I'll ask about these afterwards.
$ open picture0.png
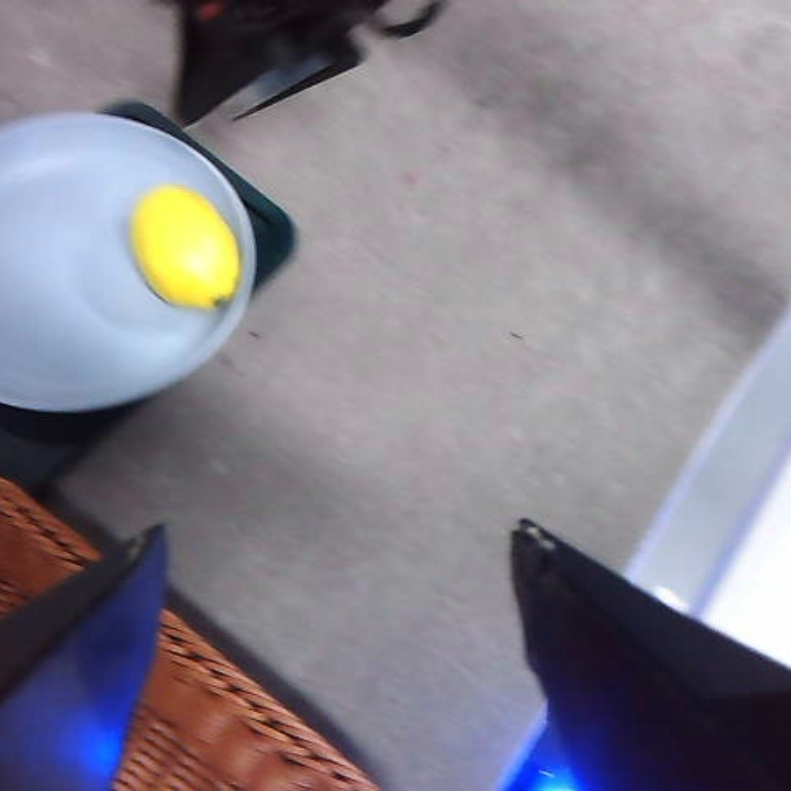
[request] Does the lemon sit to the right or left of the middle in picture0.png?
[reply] left
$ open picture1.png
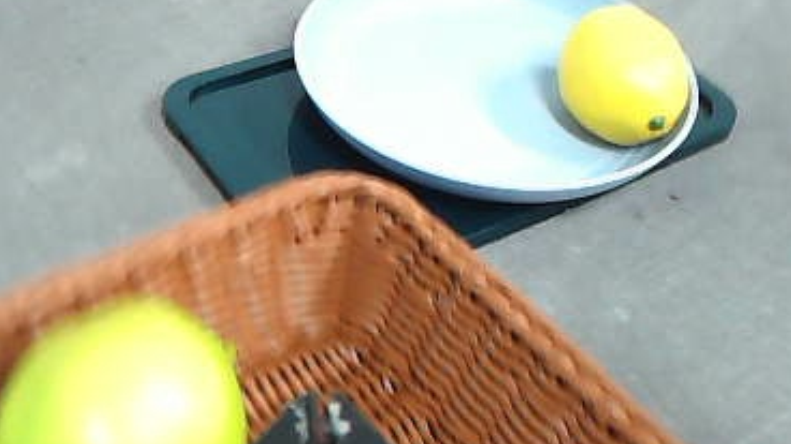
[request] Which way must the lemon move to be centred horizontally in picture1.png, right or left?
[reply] left
